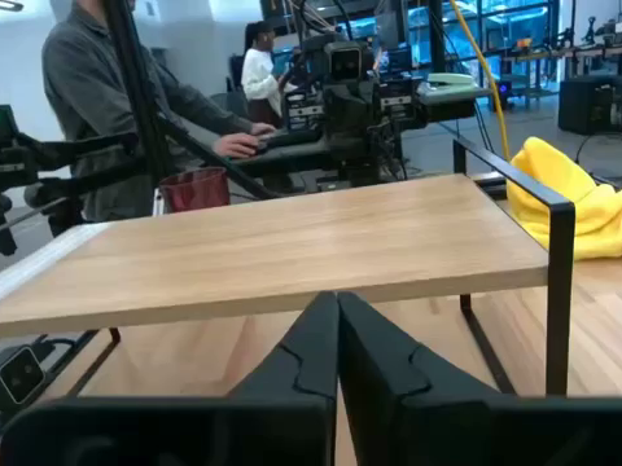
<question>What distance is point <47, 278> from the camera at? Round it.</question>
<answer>I'd estimate 32 centimeters.</answer>
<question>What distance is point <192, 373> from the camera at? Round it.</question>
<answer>I'd estimate 41 centimeters.</answer>
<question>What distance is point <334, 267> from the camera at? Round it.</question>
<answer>I'd estimate 26 centimeters.</answer>
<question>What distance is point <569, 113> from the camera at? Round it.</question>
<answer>I'd estimate 323 centimeters.</answer>
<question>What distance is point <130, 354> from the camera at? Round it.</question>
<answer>I'd estimate 46 centimeters.</answer>
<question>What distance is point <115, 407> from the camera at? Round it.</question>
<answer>I'd estimate 3 centimeters.</answer>
